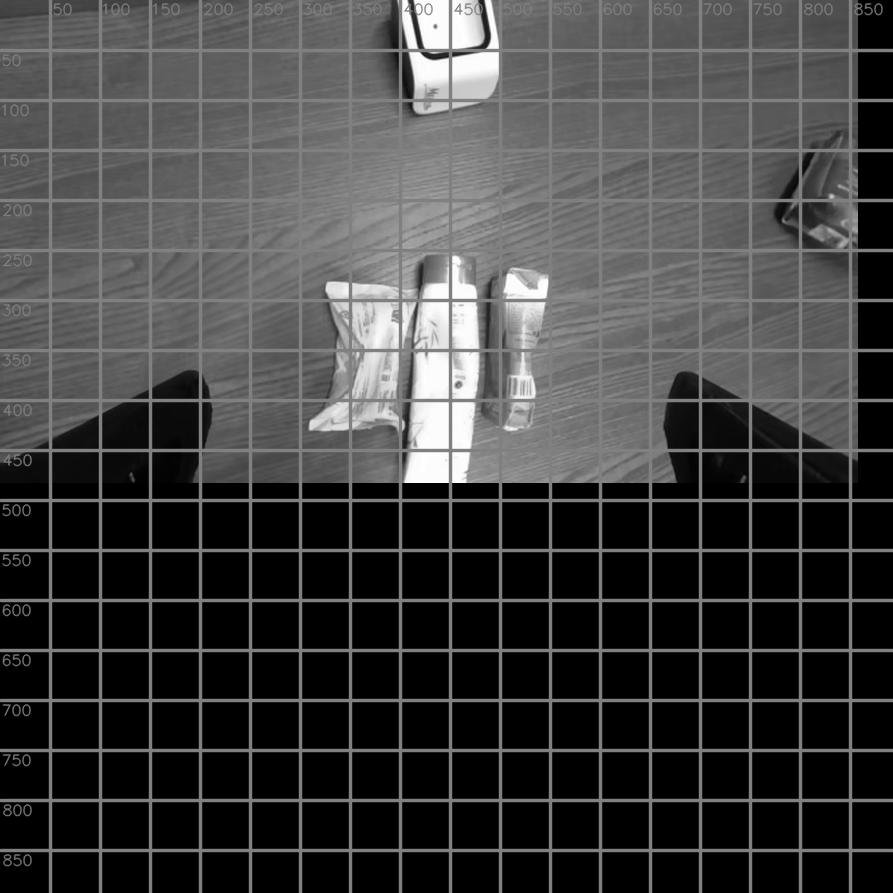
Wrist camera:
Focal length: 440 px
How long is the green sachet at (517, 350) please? Around 13.5cm long.
